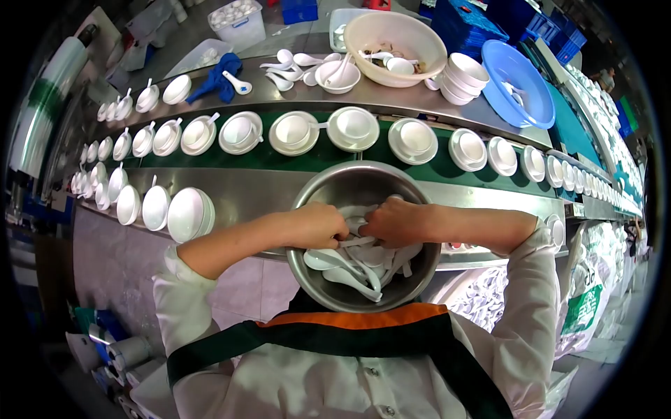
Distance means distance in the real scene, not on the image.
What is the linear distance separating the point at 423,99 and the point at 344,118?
0.779ft

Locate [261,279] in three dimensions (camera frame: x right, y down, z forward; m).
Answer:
(-0.463, 0.527, 1.268)

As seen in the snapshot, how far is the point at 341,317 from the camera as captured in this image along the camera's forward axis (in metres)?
0.254

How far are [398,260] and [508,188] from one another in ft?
1.458

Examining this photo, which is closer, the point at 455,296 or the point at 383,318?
the point at 383,318

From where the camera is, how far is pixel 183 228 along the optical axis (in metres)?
0.376

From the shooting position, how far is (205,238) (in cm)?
25.1

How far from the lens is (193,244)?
24.6 cm

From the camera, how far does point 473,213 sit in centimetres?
24.1

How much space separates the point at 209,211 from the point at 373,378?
16.03 inches

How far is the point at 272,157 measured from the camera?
543 millimetres

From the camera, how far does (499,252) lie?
23.8 centimetres

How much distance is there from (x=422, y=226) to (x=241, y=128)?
1.602 feet

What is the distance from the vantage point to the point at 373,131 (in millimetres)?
463

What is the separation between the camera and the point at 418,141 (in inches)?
18.78

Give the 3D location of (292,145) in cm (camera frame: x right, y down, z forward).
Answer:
(-9.1, -11.6, 46.6)

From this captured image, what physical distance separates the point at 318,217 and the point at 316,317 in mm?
135

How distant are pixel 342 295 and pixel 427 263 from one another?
15.6cm

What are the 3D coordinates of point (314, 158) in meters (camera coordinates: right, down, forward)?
(-0.050, -0.102, 0.554)
